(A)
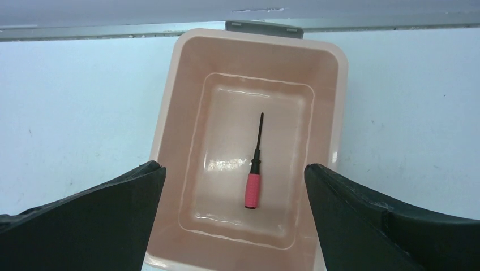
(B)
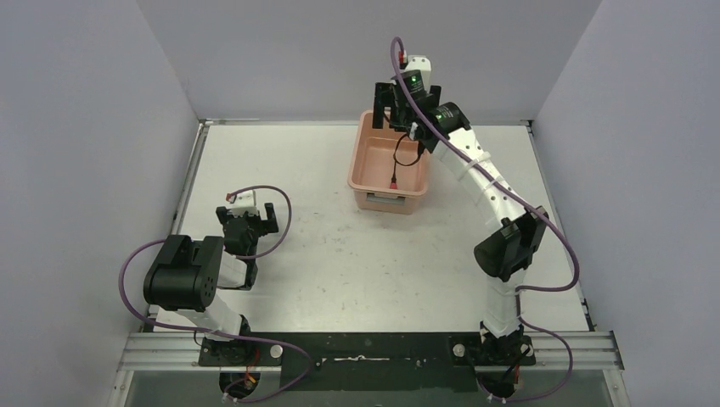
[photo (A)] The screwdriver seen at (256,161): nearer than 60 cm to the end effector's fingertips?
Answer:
Yes
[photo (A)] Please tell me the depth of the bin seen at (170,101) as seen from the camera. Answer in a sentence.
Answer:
The estimated depth of the bin seen at (170,101) from the camera is 30.4 cm.
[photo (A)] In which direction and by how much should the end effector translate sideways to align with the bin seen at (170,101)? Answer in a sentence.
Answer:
Centering the tool tip on the bin seen at (170,101) calls for a sideways translation of 8.0 cm left.
